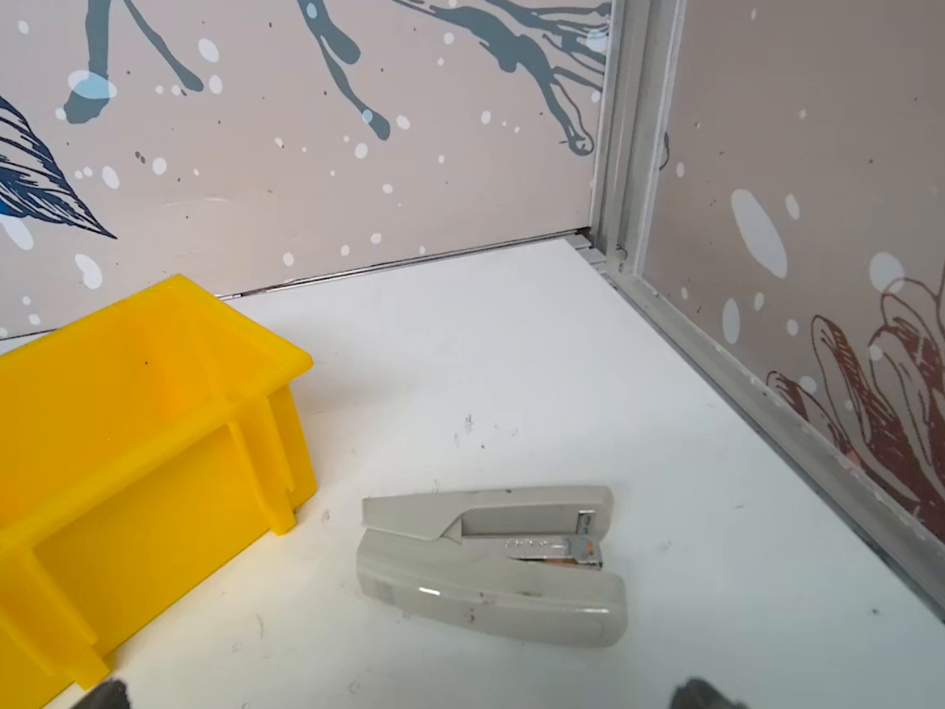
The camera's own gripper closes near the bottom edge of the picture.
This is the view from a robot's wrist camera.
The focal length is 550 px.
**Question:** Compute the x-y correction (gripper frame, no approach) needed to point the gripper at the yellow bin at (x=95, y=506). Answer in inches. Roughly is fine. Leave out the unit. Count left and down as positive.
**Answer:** 4, 1

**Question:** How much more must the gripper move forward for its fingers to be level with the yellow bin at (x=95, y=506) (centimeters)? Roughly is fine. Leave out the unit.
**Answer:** 8

